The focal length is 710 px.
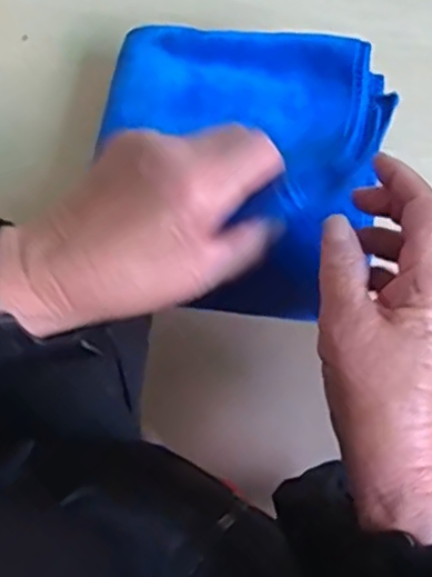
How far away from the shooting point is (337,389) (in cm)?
28.4

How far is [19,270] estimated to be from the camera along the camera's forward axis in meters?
0.314

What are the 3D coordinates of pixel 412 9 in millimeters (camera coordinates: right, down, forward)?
(137, -194, 480)

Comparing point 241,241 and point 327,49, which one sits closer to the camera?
point 241,241

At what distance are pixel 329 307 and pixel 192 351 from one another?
76.3 centimetres

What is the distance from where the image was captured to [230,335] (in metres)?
1.033

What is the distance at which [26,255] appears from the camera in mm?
318

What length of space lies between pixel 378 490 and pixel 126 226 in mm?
148

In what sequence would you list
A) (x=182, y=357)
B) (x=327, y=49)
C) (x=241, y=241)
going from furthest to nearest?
(x=182, y=357) > (x=327, y=49) > (x=241, y=241)

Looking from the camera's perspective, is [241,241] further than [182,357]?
No

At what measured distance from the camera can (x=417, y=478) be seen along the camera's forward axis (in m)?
0.270

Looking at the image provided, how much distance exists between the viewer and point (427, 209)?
11.88 inches

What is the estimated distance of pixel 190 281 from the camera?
12.77 inches

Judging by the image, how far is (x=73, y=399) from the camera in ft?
1.796

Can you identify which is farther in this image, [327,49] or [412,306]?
[327,49]

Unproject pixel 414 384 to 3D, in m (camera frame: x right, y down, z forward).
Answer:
(0.076, 0.037, 0.272)

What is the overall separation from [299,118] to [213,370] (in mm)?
660

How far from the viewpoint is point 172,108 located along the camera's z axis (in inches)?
16.35

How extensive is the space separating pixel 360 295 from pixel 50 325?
137 mm

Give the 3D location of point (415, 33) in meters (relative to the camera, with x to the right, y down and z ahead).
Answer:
(0.137, -0.175, 0.474)

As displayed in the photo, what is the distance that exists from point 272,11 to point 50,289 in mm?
284

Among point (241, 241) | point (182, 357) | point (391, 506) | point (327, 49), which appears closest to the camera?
point (391, 506)

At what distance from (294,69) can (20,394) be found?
0.957 feet
